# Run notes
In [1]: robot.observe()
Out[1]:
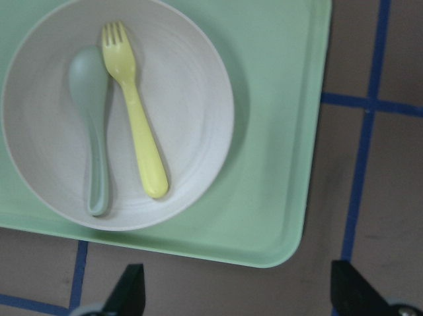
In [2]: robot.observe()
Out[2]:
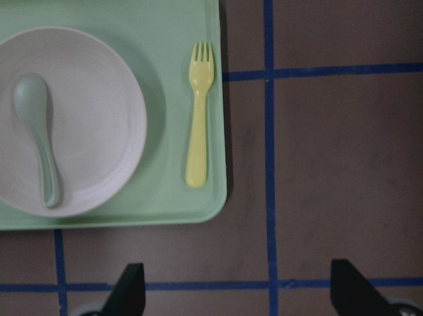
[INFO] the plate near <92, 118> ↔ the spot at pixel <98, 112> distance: 1 centimeter
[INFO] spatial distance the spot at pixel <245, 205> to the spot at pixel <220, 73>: 15 centimeters
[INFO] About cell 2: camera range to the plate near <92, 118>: 34 centimeters
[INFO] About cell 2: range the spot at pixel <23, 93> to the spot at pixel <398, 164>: 41 centimeters
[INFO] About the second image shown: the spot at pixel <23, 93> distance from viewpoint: 33 centimeters
